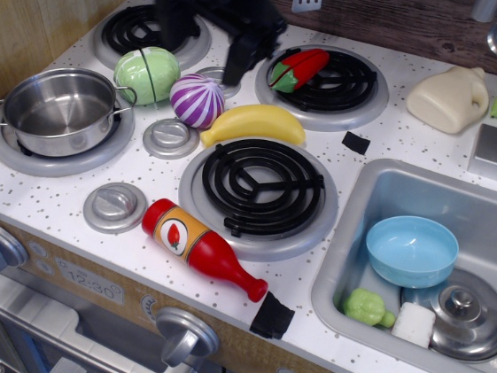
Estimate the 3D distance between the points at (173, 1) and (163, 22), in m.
0.02
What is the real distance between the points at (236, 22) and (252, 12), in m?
0.02
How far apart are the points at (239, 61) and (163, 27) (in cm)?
6.6
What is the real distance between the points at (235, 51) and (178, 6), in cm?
5.8
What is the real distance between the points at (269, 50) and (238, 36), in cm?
2.1
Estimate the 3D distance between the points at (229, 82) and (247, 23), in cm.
4.5
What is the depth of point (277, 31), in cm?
32.2
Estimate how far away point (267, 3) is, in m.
0.33
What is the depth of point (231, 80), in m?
0.37
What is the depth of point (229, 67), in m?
0.36
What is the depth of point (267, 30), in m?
0.34
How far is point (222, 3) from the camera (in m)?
0.33
